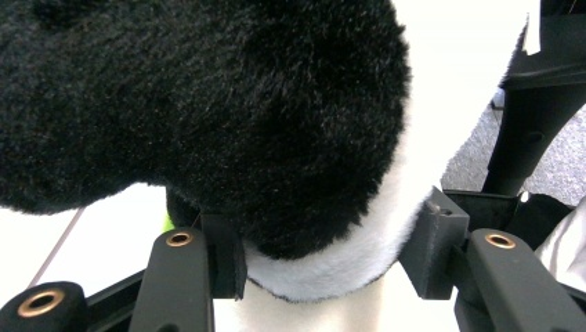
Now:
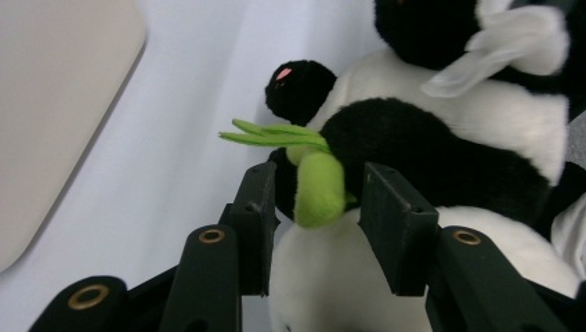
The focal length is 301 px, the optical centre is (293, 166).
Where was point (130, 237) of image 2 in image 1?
hidden
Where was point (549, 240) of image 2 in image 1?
hidden
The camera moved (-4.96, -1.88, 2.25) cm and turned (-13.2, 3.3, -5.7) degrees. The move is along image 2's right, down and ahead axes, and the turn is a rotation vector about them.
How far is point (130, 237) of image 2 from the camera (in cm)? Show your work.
In image 1: hidden, so can't triangulate
Depth by eye ~ 21.4 cm
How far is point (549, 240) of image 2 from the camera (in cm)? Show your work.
In image 1: hidden, so can't triangulate
Depth by eye ~ 30.0 cm
